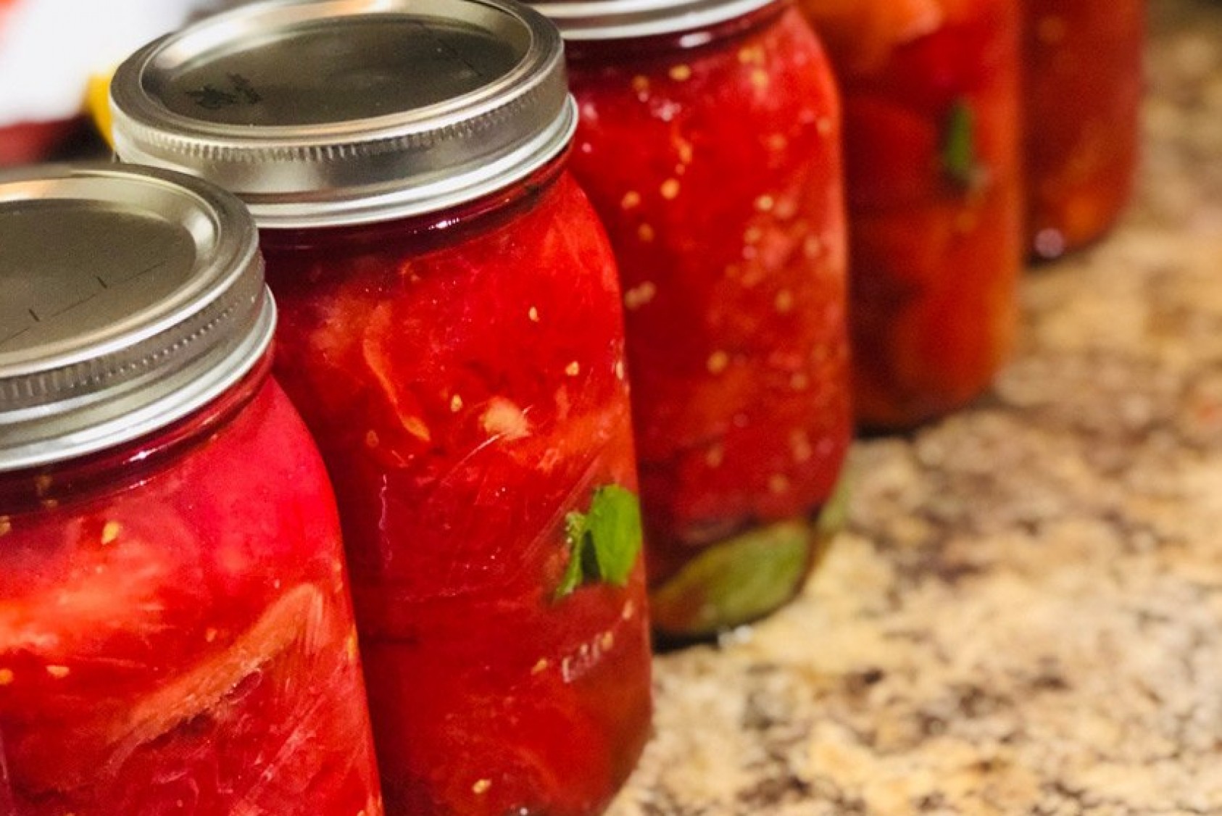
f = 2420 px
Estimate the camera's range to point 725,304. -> The z-distance from the camera to point 725,304 is 0.546 m.
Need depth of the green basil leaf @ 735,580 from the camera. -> The camera is separated from the green basil leaf @ 735,580 by 0.582 m.
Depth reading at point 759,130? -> The distance between the camera and point 759,130 comes out to 0.534 m.
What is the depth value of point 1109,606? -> The distance from the camera to point 1109,606 is 0.590 m.
